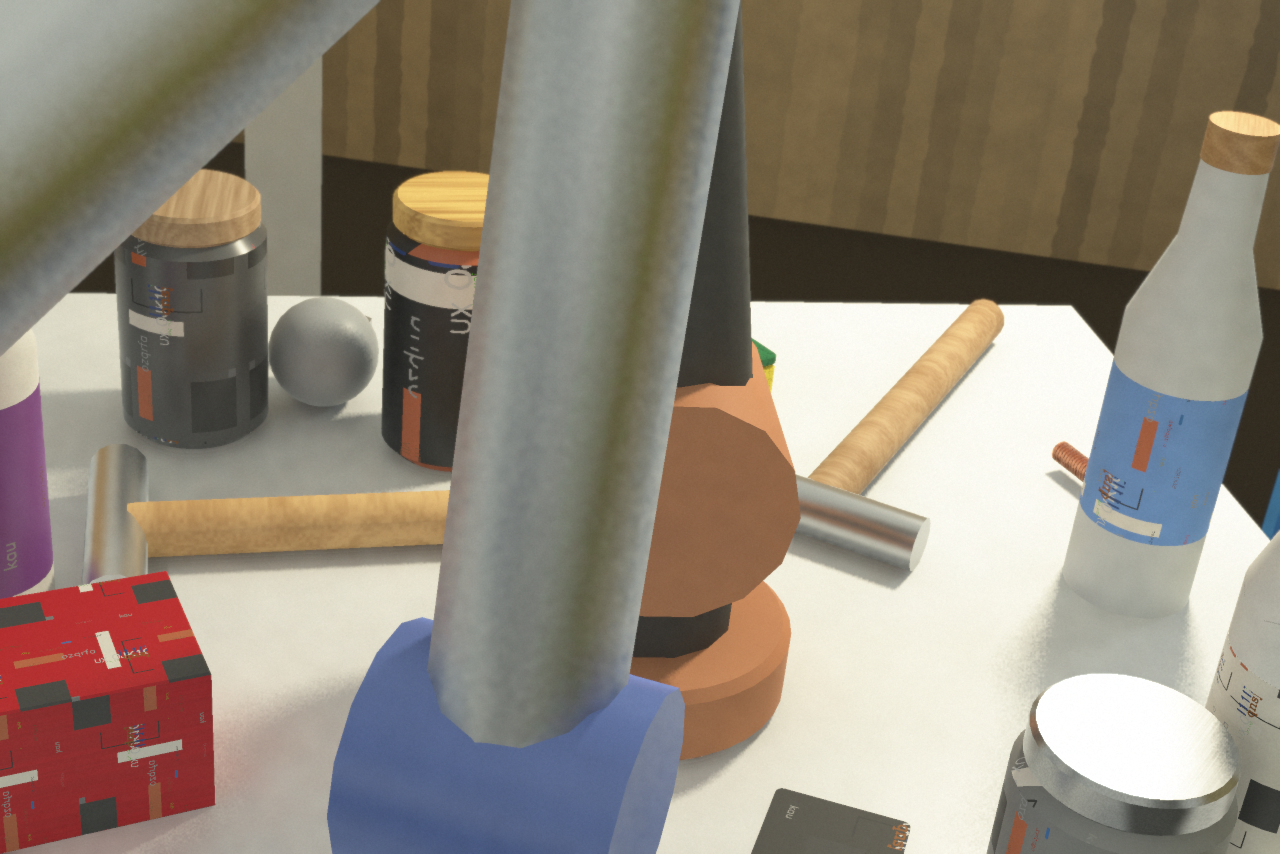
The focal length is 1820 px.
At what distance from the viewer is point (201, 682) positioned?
0.646 meters

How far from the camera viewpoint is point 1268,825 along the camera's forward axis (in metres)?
0.626

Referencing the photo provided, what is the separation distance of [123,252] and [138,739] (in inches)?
11.52

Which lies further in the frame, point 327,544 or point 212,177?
point 212,177

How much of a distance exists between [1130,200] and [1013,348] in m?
2.124

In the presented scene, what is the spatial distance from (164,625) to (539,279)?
0.874 feet

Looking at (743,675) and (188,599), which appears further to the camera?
(188,599)

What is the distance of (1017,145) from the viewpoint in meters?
3.081

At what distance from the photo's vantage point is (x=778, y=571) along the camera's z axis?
85.2cm

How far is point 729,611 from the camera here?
74.0cm

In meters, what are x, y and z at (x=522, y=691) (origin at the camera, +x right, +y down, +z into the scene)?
(-0.033, 0.075, 0.513)

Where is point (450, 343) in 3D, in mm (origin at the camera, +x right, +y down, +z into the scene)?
(-90, -40, 864)

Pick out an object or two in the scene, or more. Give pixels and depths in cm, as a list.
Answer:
- ball (323, 351): 91.6 cm
- jar (195, 316): 86.1 cm

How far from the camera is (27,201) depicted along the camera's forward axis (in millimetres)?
360

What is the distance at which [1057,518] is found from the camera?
919mm

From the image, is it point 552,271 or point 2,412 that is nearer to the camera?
point 552,271

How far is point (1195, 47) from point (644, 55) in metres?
2.712

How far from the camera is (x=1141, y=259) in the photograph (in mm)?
3142
